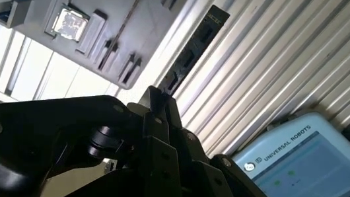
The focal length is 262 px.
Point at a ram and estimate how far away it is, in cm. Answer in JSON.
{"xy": [195, 50], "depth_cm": 13.6}
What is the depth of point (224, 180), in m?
0.092
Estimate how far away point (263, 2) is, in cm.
31.7
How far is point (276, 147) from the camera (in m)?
0.383
